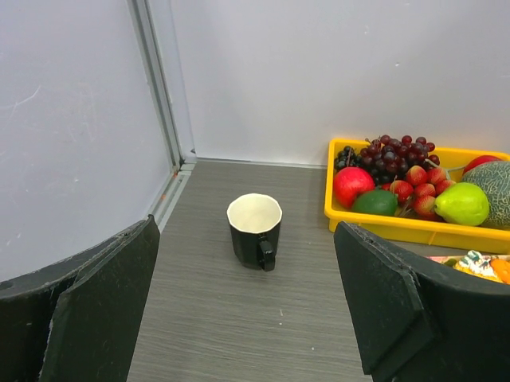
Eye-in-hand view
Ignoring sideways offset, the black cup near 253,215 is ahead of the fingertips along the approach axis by 21.6 centimetres.
